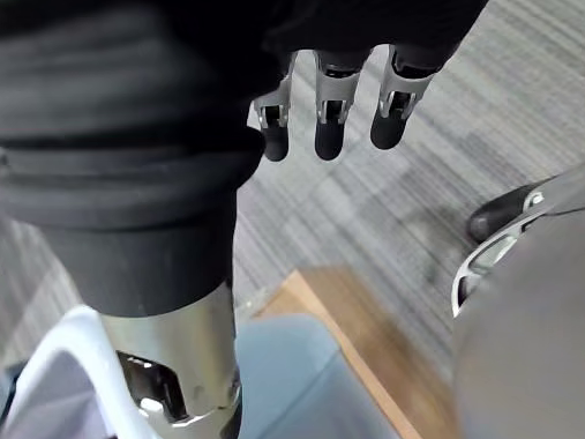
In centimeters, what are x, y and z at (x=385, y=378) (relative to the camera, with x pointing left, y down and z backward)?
(-12.7, 21.7, -47.5)

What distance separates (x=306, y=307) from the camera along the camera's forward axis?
18.64 inches

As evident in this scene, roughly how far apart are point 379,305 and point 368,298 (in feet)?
0.067

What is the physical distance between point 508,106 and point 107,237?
0.609 m

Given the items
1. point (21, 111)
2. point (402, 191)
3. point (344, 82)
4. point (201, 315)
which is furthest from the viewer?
point (402, 191)

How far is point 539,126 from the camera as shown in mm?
513

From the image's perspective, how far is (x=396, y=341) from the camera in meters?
0.575

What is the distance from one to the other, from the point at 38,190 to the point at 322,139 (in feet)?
0.493

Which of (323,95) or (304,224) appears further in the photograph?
(304,224)

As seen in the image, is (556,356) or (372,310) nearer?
(556,356)

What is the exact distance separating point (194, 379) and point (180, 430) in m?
0.018

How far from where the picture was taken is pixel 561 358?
4.52 inches

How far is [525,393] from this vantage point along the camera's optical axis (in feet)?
0.400

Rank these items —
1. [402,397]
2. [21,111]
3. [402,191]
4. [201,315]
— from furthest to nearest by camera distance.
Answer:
[402,191], [402,397], [201,315], [21,111]

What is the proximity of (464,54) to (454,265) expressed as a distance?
0.322 meters

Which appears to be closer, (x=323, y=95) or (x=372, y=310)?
(x=323, y=95)

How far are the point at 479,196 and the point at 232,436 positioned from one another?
542mm

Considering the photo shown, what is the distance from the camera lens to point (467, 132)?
1.805ft

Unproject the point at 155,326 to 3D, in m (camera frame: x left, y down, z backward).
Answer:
(0.025, 0.020, -0.063)

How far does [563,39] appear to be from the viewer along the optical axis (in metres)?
0.510

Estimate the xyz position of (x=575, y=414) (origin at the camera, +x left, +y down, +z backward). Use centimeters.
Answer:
(-8.2, 5.6, -10.2)

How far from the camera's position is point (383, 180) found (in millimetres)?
602

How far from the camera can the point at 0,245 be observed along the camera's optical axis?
3.897 ft
